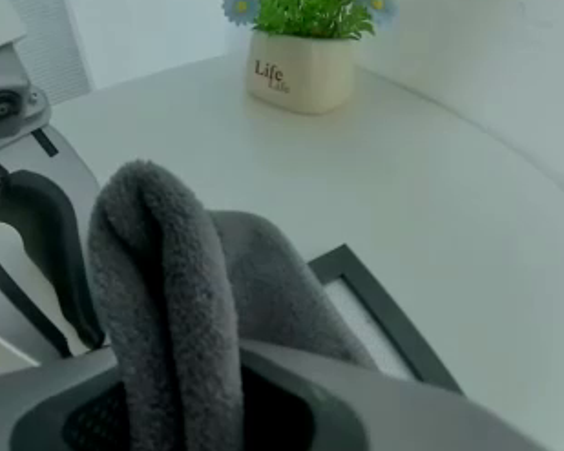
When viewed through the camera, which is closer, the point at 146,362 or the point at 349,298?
the point at 146,362

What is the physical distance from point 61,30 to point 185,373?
152.4 centimetres

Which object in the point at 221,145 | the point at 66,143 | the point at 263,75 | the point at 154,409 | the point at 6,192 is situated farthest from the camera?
the point at 263,75

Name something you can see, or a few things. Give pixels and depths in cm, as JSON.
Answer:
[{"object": "pot", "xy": [311, 48], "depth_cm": 24.9}, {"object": "cloth", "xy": [167, 324], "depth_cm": 7.1}]

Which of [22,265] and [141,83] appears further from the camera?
[141,83]

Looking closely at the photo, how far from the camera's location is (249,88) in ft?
1.022

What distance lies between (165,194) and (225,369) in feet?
0.167

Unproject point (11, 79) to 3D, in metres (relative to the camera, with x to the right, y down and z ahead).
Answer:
(-0.093, -0.053, 0.059)

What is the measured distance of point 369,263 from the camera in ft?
0.586

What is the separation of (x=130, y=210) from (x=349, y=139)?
238mm

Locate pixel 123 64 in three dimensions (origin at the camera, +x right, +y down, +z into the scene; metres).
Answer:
(-0.659, -0.714, 0.946)

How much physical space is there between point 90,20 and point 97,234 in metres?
1.383

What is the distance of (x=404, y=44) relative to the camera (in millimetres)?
345

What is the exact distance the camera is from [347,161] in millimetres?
243

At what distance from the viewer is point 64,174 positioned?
0.346 feet

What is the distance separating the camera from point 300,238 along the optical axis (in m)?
0.184

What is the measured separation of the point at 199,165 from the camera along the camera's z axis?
21.8 centimetres

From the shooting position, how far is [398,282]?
0.173 metres
